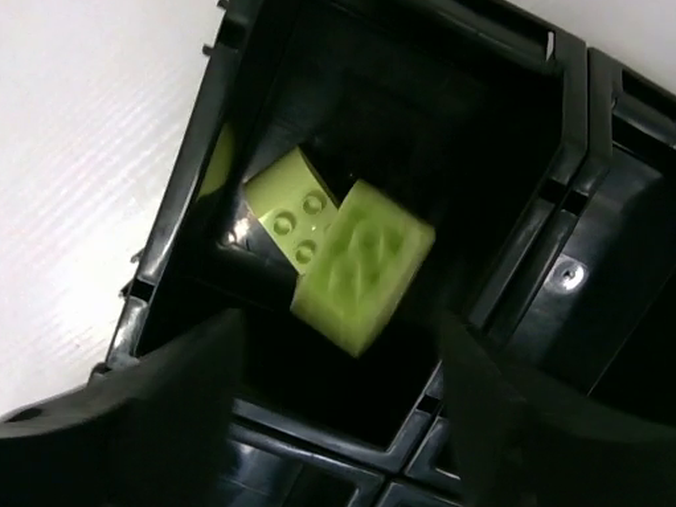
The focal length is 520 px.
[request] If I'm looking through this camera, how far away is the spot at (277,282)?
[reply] That's 0.258 m.
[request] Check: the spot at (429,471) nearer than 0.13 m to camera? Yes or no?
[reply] no
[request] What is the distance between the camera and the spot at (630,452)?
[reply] 0.044 m from the camera.
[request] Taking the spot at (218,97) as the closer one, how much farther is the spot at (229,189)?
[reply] Close to 0.077 m.
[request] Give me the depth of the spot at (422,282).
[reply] The camera is 0.252 m from the spot at (422,282).
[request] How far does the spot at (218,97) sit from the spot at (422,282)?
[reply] I'd say 0.134 m.
